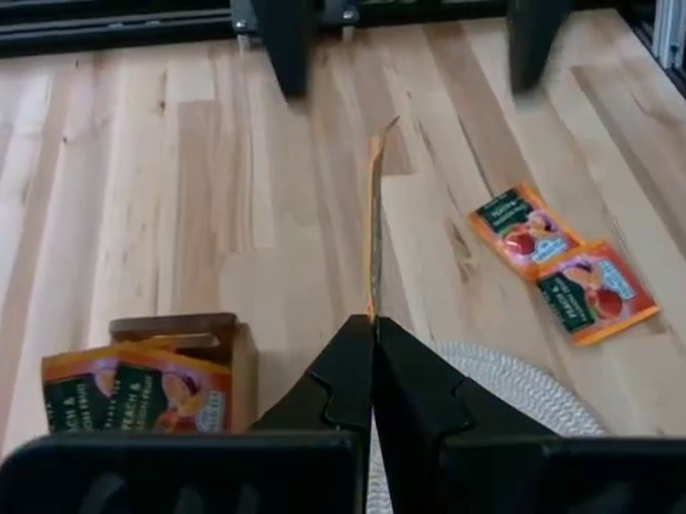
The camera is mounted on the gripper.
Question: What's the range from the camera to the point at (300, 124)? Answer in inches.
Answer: 16.6 in

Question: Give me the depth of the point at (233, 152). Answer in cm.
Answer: 40.3 cm

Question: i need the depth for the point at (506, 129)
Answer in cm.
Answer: 42.5 cm

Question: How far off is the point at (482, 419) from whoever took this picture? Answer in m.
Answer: 0.062 m

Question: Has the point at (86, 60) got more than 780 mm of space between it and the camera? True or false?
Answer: false

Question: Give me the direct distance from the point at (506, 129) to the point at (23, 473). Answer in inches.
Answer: 17.6 in

